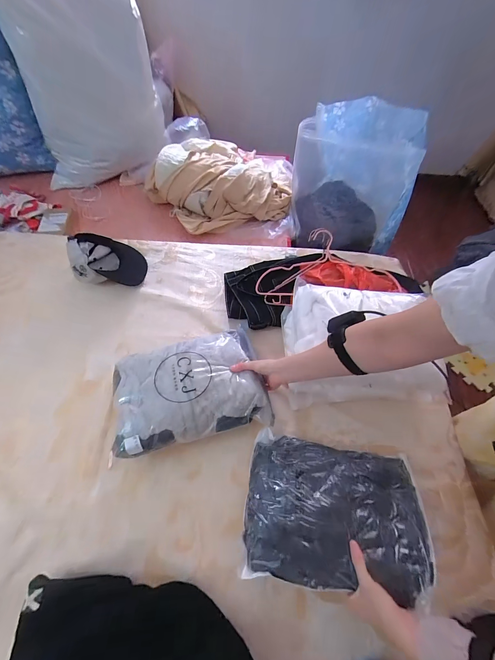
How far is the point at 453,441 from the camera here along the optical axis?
2.329 ft

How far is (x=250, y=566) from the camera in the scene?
465 millimetres

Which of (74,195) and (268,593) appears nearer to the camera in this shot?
(268,593)

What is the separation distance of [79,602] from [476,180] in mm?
2881

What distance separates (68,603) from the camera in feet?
1.574

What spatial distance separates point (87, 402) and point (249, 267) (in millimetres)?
615

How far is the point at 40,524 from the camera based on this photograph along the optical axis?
22.24 inches

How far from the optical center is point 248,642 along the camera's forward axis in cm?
48.6

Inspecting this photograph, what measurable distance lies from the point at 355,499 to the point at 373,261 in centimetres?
76.2

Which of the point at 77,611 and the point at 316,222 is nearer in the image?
the point at 77,611

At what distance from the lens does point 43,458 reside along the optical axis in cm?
64.3

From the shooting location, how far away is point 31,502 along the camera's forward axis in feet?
1.917

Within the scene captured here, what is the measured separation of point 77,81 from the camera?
43.03 inches

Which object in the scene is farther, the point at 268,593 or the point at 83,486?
the point at 83,486

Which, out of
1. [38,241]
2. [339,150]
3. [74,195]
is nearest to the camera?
[38,241]

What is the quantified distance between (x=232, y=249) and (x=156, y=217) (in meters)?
0.542

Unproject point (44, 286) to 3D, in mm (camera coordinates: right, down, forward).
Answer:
(-641, -138, 850)

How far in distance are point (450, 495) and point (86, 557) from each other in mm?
827

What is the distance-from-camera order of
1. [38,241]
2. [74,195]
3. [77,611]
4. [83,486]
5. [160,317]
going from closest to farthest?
[77,611], [83,486], [160,317], [38,241], [74,195]

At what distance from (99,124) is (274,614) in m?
1.831

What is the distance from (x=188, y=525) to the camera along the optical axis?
582 millimetres

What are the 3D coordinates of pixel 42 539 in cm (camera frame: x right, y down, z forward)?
(-42.0, 42.9, 55.2)

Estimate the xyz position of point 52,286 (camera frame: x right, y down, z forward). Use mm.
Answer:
(-612, -135, 844)
